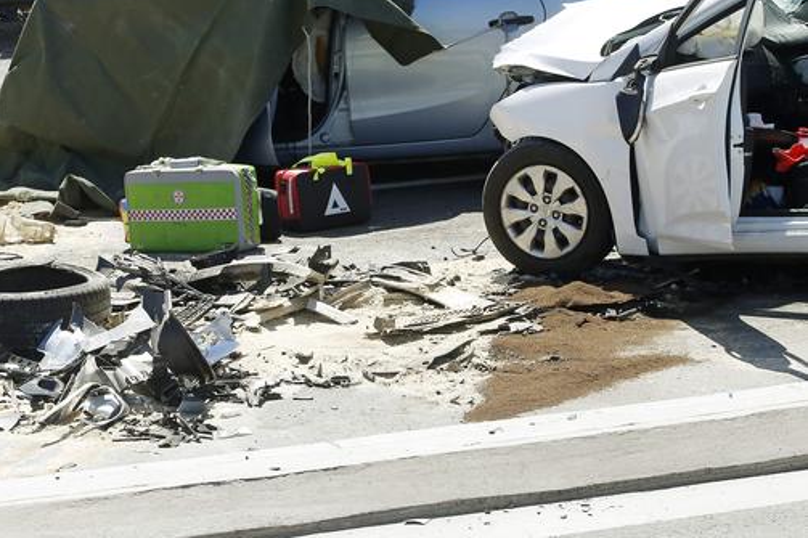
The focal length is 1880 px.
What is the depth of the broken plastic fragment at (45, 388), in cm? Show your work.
Opposite edges: (19, 386), (64, 389)
Physical size ≈ 16.1 cm
Apparent size = √((64 - 19)² + (389 - 386)²) = 45 px
Distance = focal length × physical size / apparent size = 1880 × 16.1 / 45 = 672.6 cm
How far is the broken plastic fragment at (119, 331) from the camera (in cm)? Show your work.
Opposite edges: (84, 352), (148, 315)
Physical size ≈ 28.0 cm
Apparent size = √((148 - 84)² + (352 - 315)²) = 74 px
Distance = focal length × physical size / apparent size = 1880 × 28.0 / 74 = 711.4 cm
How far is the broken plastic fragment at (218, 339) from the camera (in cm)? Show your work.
Opposite edges: (195, 340), (232, 318)
Physical size ≈ 16.6 cm
Apparent size = √((232 - 195)² + (340 - 318)²) = 43 px
Distance = focal length × physical size / apparent size = 1880 × 16.6 / 43 = 725.8 cm
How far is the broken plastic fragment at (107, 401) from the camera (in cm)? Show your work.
Opposite edges: (90, 390), (122, 415)
Physical size ≈ 14.0 cm
Apparent size = √((122 - 90)² + (415 - 390)²) = 41 px
Distance = focal length × physical size / apparent size = 1880 × 14.0 / 41 = 642.0 cm
